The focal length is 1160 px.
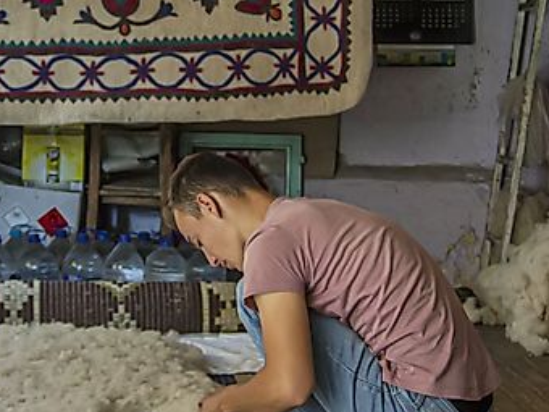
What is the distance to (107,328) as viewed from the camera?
3349 millimetres

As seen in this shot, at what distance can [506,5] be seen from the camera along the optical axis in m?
4.38

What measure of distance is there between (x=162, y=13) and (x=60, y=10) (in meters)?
0.34

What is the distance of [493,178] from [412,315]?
7.60 feet

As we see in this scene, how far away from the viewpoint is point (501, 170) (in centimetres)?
436

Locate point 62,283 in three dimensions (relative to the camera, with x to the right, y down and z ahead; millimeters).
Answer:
(-643, 235, 3505)

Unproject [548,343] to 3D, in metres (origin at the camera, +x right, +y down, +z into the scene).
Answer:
(0.85, 0.42, 3.72)

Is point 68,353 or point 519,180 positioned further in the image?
point 519,180

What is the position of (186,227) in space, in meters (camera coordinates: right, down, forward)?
(-0.17, 0.04, 2.29)

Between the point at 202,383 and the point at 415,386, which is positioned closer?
the point at 415,386

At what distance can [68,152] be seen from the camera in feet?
14.2

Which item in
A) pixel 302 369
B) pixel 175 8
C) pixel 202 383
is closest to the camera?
pixel 302 369

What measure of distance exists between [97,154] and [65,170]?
14 centimetres

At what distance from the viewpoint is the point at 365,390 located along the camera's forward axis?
2235mm

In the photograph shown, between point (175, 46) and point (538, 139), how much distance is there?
1.37m

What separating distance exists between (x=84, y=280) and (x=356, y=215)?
1640 mm

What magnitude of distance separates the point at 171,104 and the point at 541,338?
4.57 feet

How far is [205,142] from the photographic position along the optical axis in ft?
14.4

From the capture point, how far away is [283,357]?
213cm

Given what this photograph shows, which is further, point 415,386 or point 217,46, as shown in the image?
point 217,46

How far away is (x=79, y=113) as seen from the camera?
3.83 meters

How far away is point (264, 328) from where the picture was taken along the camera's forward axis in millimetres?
2167

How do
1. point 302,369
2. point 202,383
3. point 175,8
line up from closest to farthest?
point 302,369 → point 202,383 → point 175,8
